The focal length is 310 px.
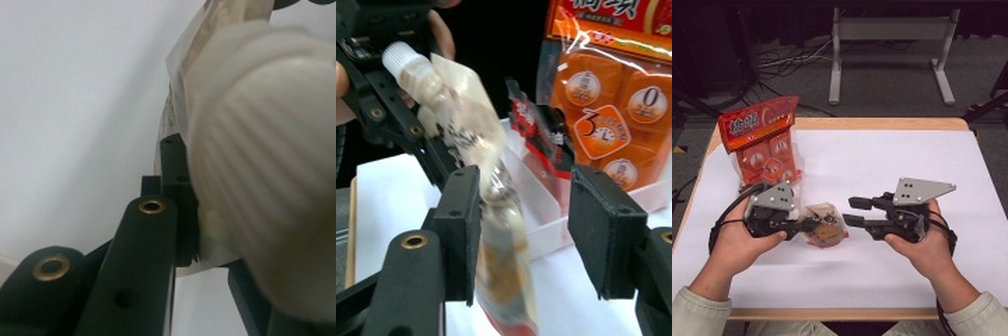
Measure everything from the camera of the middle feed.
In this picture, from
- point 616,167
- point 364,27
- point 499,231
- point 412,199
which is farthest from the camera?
point 412,199

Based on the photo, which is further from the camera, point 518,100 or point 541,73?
point 541,73

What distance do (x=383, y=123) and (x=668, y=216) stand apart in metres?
0.31

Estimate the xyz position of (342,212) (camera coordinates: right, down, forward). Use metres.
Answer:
(-0.774, 0.211, 1.438)

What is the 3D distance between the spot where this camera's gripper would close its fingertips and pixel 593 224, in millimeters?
34

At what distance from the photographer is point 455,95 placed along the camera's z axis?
16.2 centimetres

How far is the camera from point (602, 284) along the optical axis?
80 millimetres

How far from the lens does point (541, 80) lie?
348mm

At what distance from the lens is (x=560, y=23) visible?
12.81 inches

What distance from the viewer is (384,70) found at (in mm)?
181

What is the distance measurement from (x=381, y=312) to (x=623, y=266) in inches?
2.26

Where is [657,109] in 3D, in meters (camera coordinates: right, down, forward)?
(0.156, -0.059, 0.311)

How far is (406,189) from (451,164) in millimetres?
272

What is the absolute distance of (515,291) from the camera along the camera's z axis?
0.15m

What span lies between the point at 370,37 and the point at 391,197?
0.26 m

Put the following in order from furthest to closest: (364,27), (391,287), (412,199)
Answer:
(412,199)
(364,27)
(391,287)

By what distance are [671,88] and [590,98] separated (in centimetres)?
7.8

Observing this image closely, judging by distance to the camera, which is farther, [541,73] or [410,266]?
[541,73]

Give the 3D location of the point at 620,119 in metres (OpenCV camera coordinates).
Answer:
(0.125, -0.052, 0.327)

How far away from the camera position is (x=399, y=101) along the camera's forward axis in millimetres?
174

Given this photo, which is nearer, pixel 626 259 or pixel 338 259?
pixel 626 259

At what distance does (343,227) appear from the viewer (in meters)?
1.35

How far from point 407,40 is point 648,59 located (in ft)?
0.77

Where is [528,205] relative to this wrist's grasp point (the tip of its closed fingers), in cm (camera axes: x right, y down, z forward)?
(2.1, 3.7, 24.2)

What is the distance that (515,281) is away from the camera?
0.15 metres

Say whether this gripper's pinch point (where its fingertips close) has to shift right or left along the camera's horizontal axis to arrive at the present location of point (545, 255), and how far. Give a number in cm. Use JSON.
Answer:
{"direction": "right", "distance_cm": 3.4}

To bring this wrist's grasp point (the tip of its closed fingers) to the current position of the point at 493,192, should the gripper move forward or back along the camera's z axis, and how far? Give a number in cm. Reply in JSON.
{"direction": "forward", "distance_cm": 3.1}
